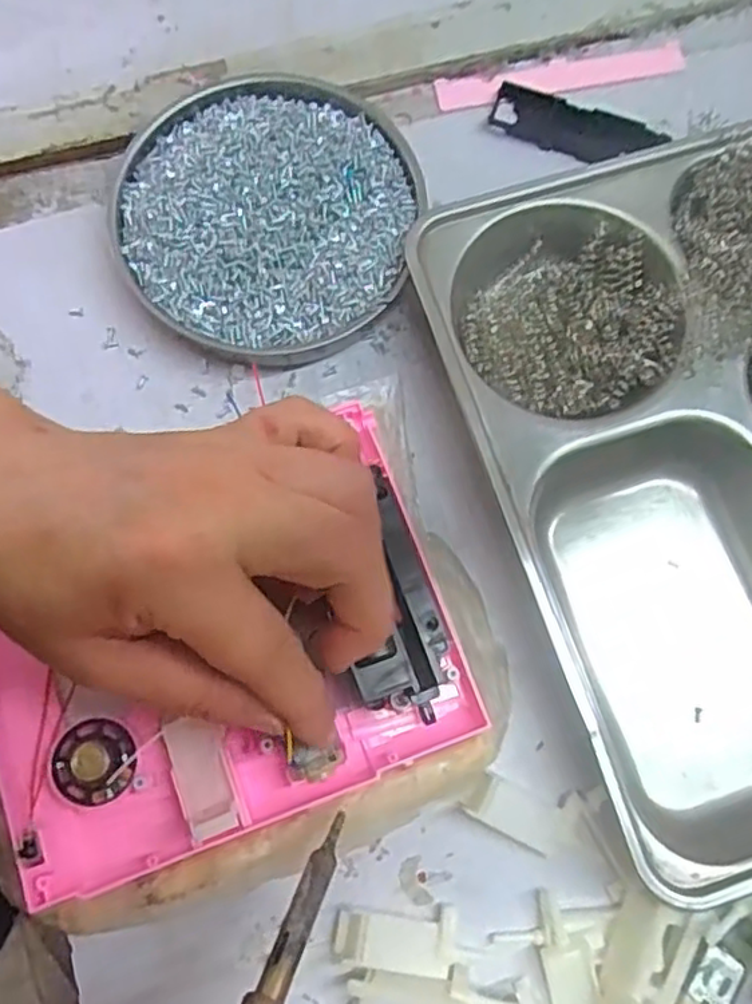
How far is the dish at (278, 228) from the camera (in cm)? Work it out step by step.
Endpoints: (107, 212), (425, 212)
Physical span ≈ 14.3 cm
Apparent span = 425 - 107 = 318 px
Focal length ≈ 790 px
Depth = focal length · physical span / apparent span = 790 · 14.3 / 318 = 35.5 cm
